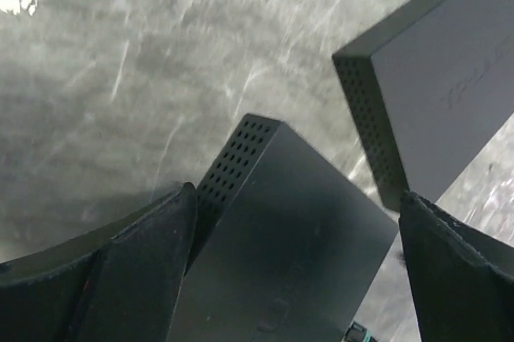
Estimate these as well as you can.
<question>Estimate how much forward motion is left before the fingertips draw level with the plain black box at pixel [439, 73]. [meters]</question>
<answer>0.084 meters from the fingertips.</answer>
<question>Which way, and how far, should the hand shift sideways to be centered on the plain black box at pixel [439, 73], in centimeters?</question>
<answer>Roughly 6.9 centimeters to the right for the plain black box at pixel [439, 73].</answer>
